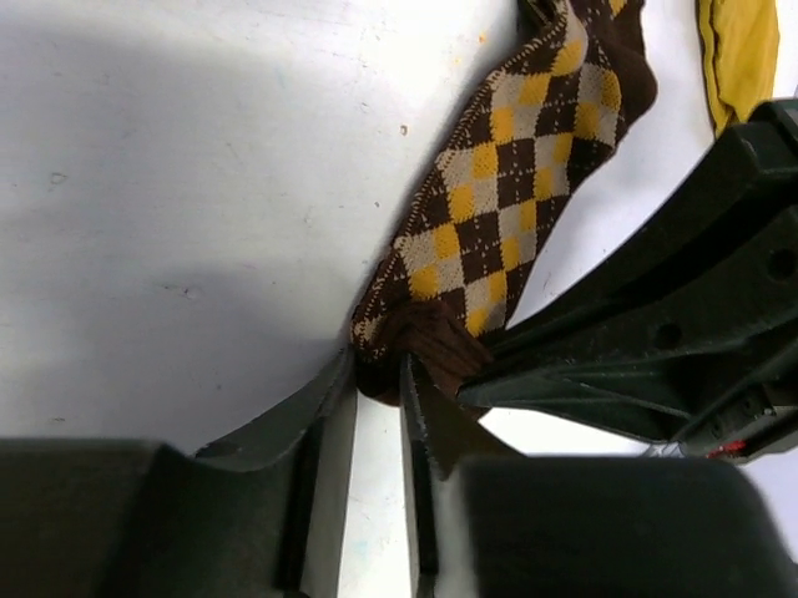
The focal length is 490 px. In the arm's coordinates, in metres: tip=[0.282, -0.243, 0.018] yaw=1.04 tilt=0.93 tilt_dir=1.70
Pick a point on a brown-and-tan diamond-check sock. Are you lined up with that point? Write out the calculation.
Brown-and-tan diamond-check sock: at (550, 115)
Going straight down, the gripper lands at: (371, 357)
Offset right in the image ≈ 0.079 m
Offset up in the image ≈ 0.071 m
Image right, in the arm's axes = (cos(yaw), sin(yaw)) = (cos(1.04), sin(1.04)) = (0.506, 0.862)
Image up, in the arm's axes = (-sin(yaw), cos(yaw)) = (-0.862, 0.506)
Move = offset right · image right + offset up · image up = 0.079 · (0.506, 0.862) + 0.071 · (-0.862, 0.506) = (-0.021, 0.104) m
Goal = tip + move = (0.282, -0.243) + (-0.021, 0.104) = (0.261, -0.139) m
Distance to move = √((-0.021)² + 0.104²) = 0.106 m
Lined up (within 0.02 m)? 0.106 ≥ 0.02, so no
